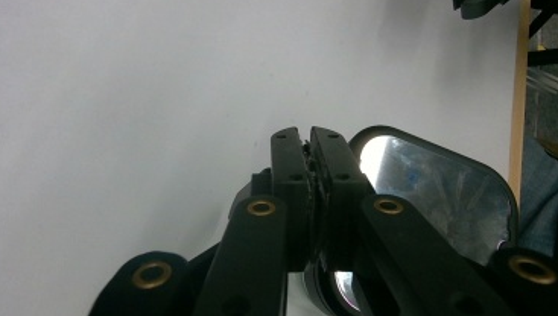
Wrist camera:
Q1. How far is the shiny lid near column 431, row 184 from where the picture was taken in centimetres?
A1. 13.3

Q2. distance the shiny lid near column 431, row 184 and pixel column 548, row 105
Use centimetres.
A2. 130.1

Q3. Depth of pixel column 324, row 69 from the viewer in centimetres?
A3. 24.0

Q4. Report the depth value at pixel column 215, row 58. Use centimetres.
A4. 22.5

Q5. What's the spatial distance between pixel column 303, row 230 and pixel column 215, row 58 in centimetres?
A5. 17.2

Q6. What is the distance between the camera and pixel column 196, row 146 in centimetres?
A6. 20.1

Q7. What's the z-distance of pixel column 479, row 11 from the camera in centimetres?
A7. 20.7

